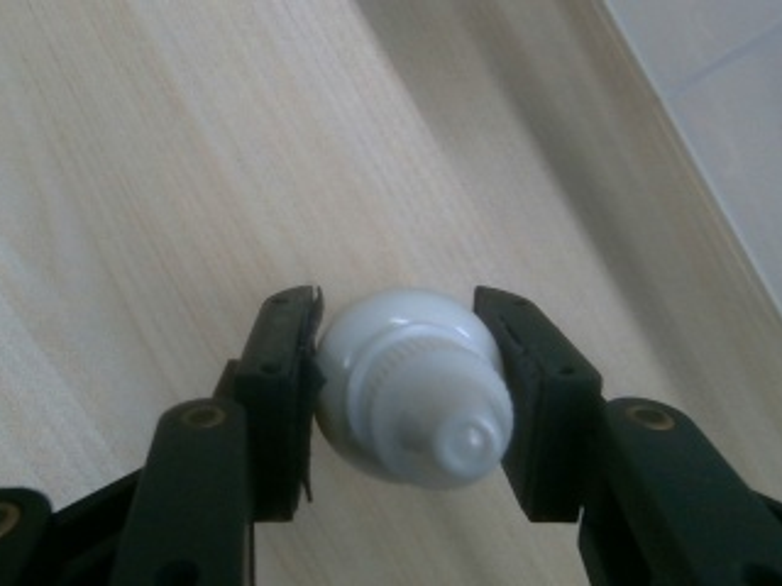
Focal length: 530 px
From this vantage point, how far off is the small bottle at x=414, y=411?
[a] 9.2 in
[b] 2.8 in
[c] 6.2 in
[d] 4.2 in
b
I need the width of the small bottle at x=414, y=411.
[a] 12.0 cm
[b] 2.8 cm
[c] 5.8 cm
b
